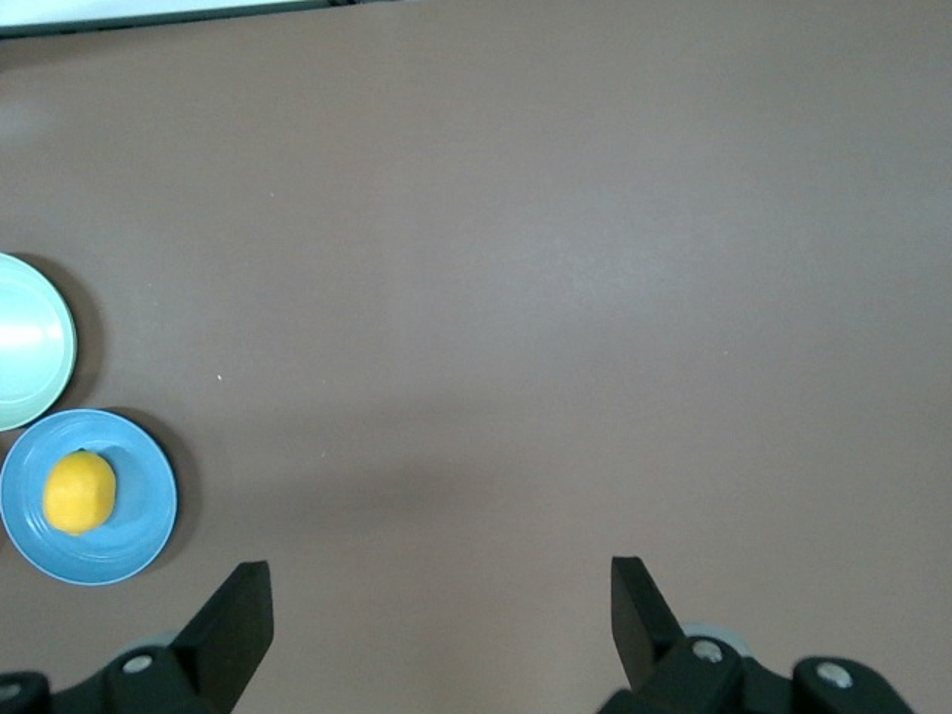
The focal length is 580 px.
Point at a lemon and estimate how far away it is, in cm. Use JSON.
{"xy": [81, 484], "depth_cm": 59.5}
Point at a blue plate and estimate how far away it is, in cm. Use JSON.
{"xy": [104, 557], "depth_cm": 64.5}
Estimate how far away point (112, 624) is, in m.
0.665
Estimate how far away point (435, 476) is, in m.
0.643
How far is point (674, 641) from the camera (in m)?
0.112
